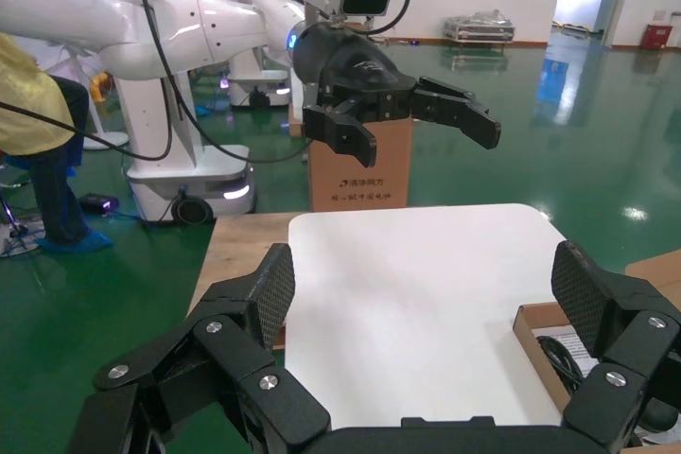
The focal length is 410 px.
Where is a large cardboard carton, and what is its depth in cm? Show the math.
Pixel: (349, 186)
Endpoints: (309, 167), (409, 163)
Span in pixels = √((409 − 309)² + (167 − 163)²) = 100 px
Actual span ≈ 43.0 cm
Depth = focal length × actual span / span in pixels = 410 × 43.0 / 100 = 176.3 cm
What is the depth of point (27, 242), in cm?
221.7
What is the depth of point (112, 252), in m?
2.176
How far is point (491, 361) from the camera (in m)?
0.605
